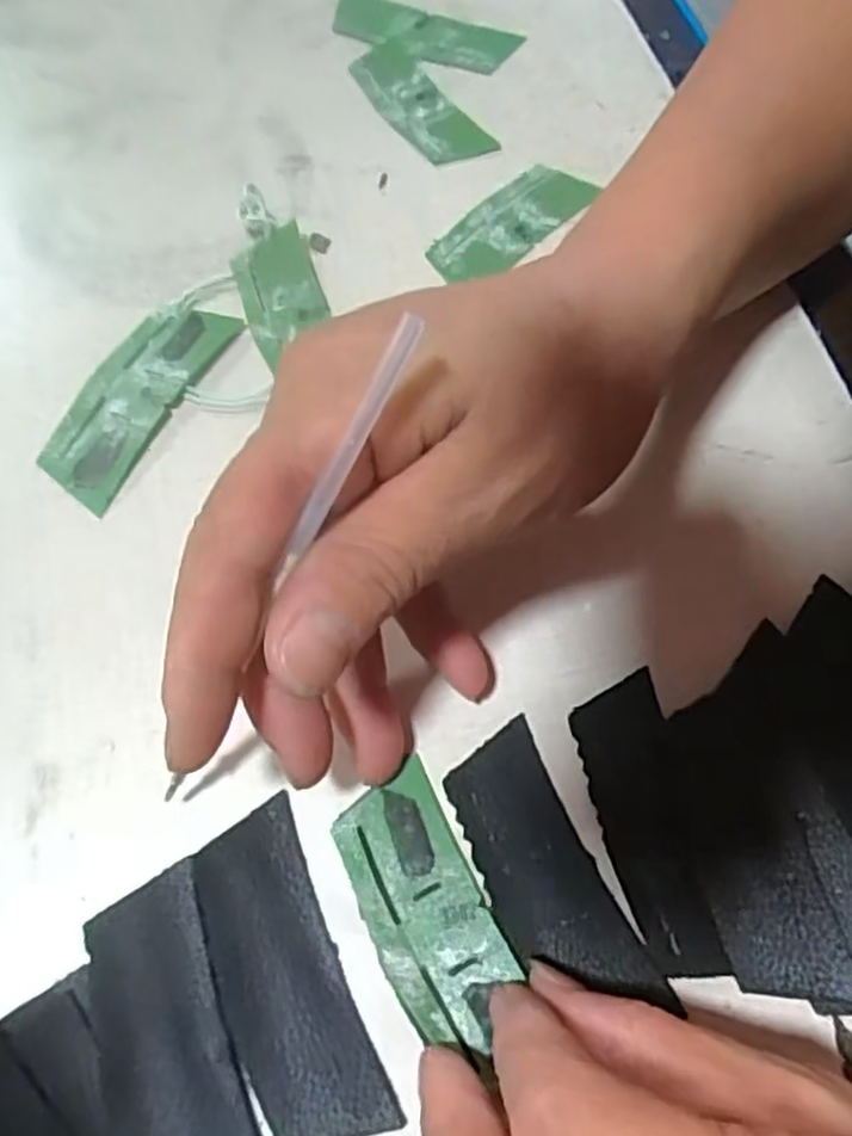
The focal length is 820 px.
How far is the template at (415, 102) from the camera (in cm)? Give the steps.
Edges: (368, 50), (470, 158)
Real size: about 5.7 cm
Apparent size = sqrt((470 - 368)^2 + (158 - 50)^2) = 149 px
Distance from the camera = focal length * real size / apparent size = 820 * 5.7 / 149 = 31.4 cm
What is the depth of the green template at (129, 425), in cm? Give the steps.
Edges: (202, 310), (65, 491)
Real size: about 7.0 cm
Apparent size = sqrt((202 - 65)^2 + (491 - 310)^2) = 227 px
Distance from the camera = focal length * real size / apparent size = 820 * 7.0 / 227 = 25.3 cm
